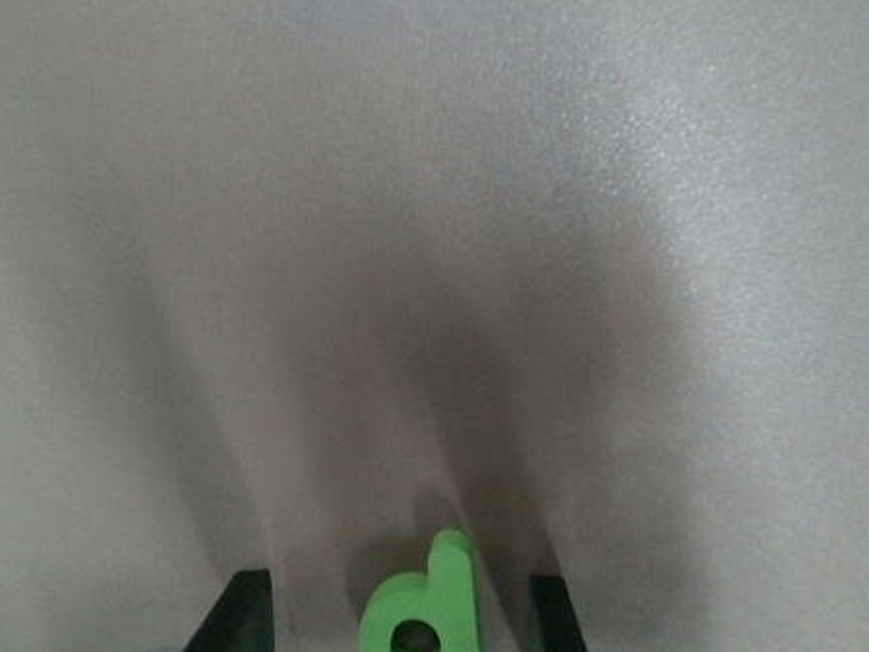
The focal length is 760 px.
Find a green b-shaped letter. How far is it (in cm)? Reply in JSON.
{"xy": [438, 599], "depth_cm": 14.7}
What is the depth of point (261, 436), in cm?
15.3
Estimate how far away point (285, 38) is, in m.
0.141
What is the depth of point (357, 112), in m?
0.142
